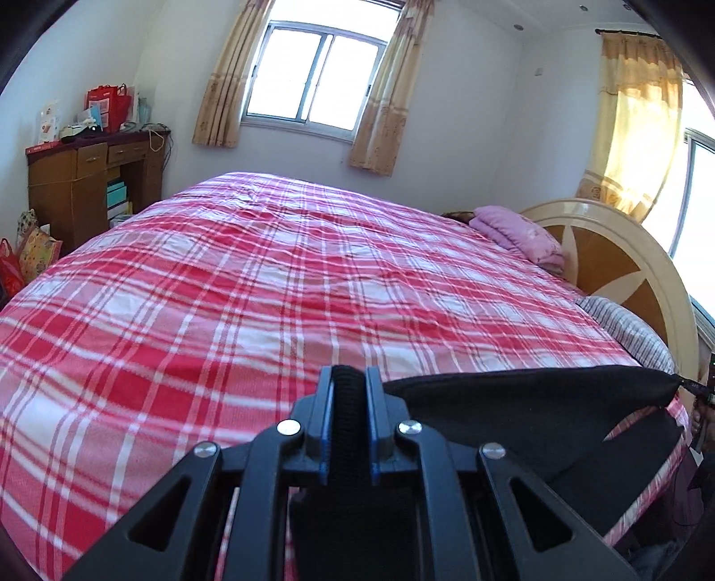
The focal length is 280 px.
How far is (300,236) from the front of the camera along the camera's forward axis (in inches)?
21.96

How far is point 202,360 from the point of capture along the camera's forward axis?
21.3cm

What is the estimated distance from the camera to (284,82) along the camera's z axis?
1629 millimetres

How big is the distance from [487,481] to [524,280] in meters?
0.990

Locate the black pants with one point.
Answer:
(527,411)

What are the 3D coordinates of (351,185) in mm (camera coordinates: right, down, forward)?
(22, -979, 2096)

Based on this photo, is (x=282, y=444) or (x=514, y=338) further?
(x=514, y=338)

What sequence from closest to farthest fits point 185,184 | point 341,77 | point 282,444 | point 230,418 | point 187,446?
point 282,444 < point 187,446 < point 230,418 < point 341,77 < point 185,184

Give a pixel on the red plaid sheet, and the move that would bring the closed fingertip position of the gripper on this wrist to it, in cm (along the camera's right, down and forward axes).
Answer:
(269,286), offset (-10.8, -6.0, 23.1)

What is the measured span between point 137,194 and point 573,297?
275.8 centimetres

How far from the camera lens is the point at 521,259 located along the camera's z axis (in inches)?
44.27

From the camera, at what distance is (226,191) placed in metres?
0.753

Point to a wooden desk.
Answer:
[90, 178]

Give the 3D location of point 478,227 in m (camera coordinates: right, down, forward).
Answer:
(0.783, -0.467, 1.474)

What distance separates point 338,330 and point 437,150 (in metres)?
2.283

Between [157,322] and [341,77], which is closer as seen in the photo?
[157,322]

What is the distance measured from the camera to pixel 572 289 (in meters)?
1.025

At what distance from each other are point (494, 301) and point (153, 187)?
2348mm

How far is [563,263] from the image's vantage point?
120.6 centimetres

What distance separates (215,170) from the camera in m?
1.848
